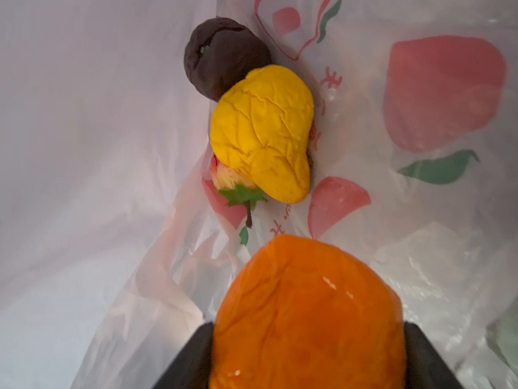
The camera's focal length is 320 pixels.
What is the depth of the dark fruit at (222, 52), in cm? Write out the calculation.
Real span ~ 5.4 cm
Edge pixels: (187, 77), (252, 32)
Span in pixels = sqrt((252 - 187)**2 + (77 - 32)**2) = 79 px
Depth = focal length * real span / span in pixels = 320 * 5.4 / 79 = 21.9 cm
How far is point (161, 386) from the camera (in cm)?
6.9
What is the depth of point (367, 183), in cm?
17.7
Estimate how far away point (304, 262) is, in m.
0.092
